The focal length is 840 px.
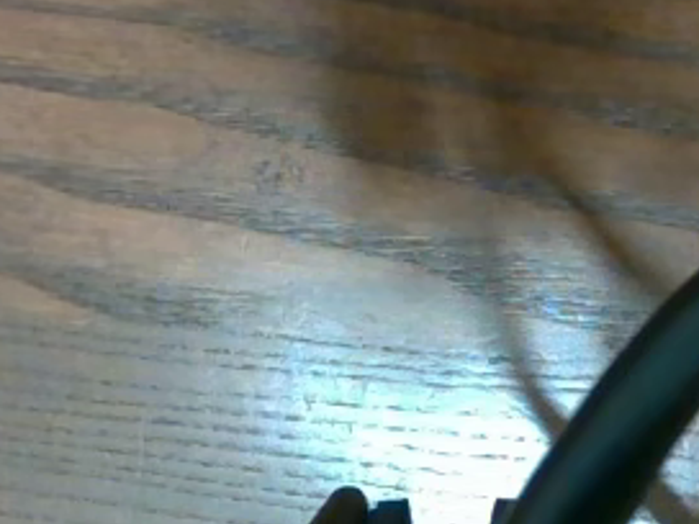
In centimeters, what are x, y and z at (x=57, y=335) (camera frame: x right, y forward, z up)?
(-4.9, 14.9, -1.2)

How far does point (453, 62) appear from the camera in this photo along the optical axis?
0.124m

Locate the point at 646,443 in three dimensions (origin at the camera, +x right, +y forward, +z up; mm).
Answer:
(23, 64, -14)

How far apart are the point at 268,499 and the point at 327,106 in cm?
7.1

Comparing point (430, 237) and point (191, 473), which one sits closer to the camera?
point (430, 237)

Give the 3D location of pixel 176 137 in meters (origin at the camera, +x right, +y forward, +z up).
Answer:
(-0.027, 0.135, 0.020)

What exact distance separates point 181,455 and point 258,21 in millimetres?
76

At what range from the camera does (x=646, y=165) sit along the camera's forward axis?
0.123 meters

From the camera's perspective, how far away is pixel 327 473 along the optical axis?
149 millimetres

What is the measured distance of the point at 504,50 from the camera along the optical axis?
12.2 cm

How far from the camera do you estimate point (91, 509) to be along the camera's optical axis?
6.27 inches

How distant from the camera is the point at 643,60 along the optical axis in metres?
0.119

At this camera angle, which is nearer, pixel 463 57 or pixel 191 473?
pixel 463 57

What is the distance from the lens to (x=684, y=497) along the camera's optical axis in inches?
5.47

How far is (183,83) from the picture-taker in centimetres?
13.2

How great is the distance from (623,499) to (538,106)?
0.073 metres

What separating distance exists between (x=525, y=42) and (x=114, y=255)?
75 millimetres

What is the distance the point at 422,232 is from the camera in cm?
13.3

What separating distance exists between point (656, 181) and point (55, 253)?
98mm
